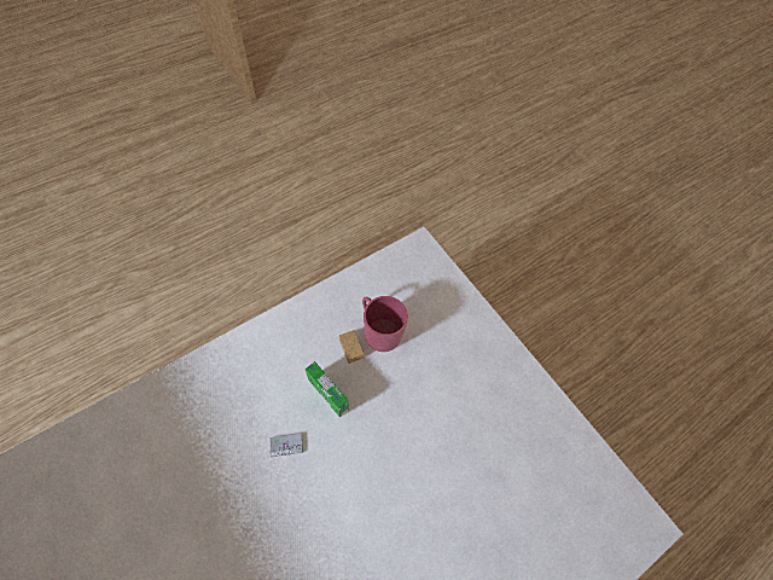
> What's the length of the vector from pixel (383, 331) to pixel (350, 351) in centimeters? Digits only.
9.7
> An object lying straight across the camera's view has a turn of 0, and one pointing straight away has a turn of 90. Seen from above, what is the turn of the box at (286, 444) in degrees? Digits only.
8
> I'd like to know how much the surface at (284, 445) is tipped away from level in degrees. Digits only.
0
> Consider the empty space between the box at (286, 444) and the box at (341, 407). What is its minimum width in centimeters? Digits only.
8.2
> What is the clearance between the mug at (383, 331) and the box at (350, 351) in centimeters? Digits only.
1.9
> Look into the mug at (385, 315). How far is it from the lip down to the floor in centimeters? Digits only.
10.5
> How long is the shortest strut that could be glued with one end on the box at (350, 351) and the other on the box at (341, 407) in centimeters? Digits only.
6.6
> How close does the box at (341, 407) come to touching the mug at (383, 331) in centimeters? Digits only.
12.7
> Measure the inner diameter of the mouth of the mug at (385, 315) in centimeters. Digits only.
8.8
